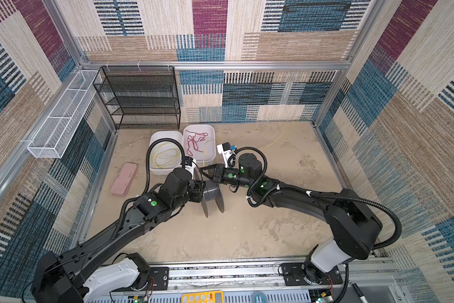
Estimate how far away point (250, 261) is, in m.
0.80
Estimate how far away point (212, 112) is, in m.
1.22
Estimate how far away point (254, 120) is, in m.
1.28
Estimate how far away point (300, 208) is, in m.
0.56
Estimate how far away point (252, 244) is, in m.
0.82
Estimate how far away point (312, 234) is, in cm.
84.1
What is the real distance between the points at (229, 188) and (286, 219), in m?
0.33
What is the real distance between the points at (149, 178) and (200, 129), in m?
0.56
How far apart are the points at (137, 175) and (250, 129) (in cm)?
66.4
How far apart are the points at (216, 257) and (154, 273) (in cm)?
22.9
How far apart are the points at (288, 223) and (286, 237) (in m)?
0.06
